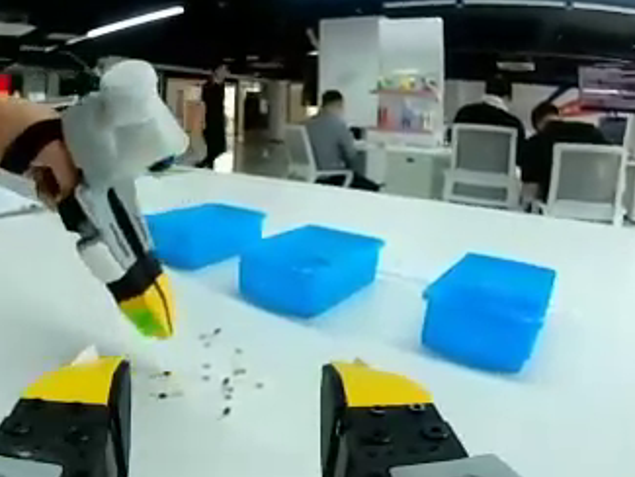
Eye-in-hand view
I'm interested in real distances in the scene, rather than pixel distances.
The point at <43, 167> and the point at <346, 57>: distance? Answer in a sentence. The distance is about 468.1 centimetres.
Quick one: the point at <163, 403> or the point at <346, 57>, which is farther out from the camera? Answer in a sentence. The farther one is the point at <346, 57>.
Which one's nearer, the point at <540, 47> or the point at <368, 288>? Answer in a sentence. The closer one is the point at <368, 288>.
